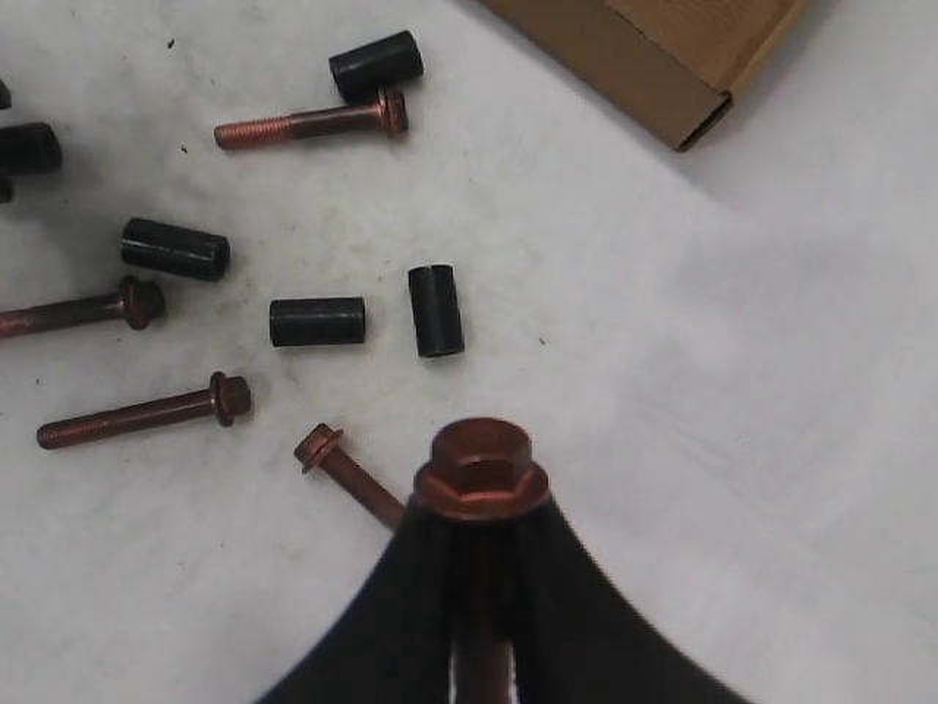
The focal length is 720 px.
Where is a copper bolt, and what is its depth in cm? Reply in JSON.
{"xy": [386, 113], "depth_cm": 26.9}
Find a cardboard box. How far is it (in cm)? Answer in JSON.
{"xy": [671, 62], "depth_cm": 24.5}
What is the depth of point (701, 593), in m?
0.28
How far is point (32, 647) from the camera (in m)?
0.25
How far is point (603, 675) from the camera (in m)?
0.07
